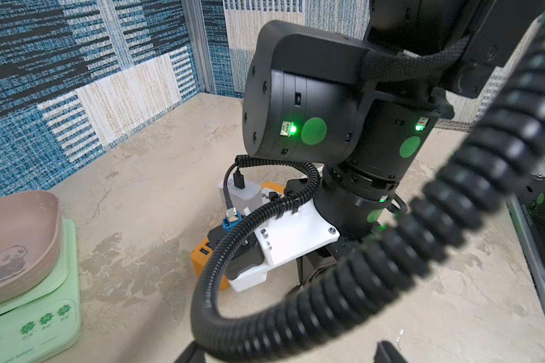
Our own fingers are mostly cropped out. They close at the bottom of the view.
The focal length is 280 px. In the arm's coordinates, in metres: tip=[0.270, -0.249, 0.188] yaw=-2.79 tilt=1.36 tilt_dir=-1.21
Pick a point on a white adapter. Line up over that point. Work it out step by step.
White adapter: pixel (243, 195)
Spot straight below the gripper: (294, 354)
Offset right in the image ≈ -0.061 m
Offset up in the image ≈ 0.206 m
Image right, in the arm's axes = (cos(yaw), sin(yaw)) = (cos(-2.79), sin(-2.79)) = (-0.939, -0.344)
Image up, in the arm's axes = (-sin(yaw), cos(yaw)) = (0.344, -0.939)
Move = offset right × image right + offset up × image up = -0.061 × (-0.939, -0.344) + 0.206 × (0.344, -0.939) = (0.128, -0.172) m
Target = tip + move = (0.270, -0.249) + (0.128, -0.172) = (0.398, -0.421) m
Distance to move = √(0.128² + (-0.172)²) = 0.214 m
Lined up to begin with (within 0.02 m)? 0.214 ≥ 0.02, so no
